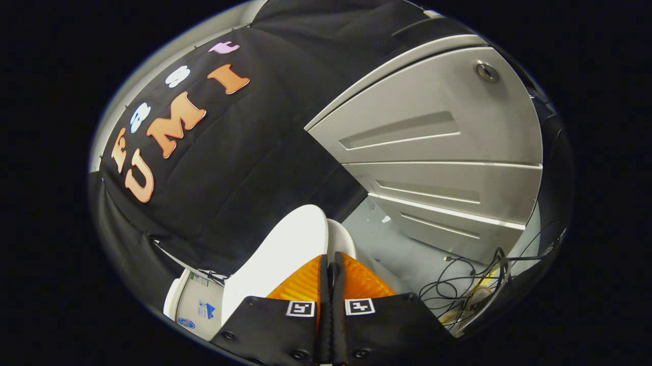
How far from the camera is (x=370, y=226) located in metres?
0.637

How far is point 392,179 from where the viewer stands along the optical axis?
258 mm

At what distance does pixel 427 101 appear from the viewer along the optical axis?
3.86 inches

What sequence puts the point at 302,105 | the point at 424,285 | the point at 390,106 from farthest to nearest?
1. the point at 302,105
2. the point at 424,285
3. the point at 390,106

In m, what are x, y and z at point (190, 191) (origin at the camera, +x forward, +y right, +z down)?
(0.612, -0.723, 0.036)

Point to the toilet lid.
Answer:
(285, 254)

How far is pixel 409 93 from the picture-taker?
0.104 m

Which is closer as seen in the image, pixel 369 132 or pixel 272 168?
pixel 369 132

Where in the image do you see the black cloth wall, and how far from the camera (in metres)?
[229,168], 0.705 metres

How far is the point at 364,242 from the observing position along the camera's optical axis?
58.9 cm

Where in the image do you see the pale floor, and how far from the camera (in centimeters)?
[403, 244], 46.4 centimeters

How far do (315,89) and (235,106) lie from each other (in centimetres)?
47.4

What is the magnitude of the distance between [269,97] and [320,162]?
0.523 metres

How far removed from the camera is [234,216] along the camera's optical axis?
736 millimetres

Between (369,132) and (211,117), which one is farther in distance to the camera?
(211,117)

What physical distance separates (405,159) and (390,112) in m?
0.076

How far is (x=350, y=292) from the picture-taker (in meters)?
0.079

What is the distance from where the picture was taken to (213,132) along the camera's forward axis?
25.17 inches

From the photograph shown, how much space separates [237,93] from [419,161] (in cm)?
95.5

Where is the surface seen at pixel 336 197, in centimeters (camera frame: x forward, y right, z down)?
(97.6, 3.7, 8.4)
